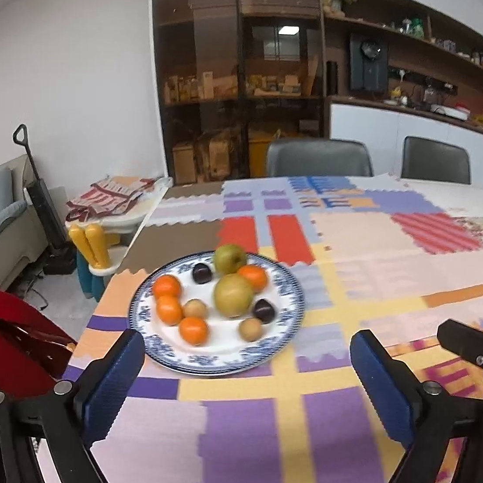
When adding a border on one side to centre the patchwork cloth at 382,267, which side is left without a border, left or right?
left
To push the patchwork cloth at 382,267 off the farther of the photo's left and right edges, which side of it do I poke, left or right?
right
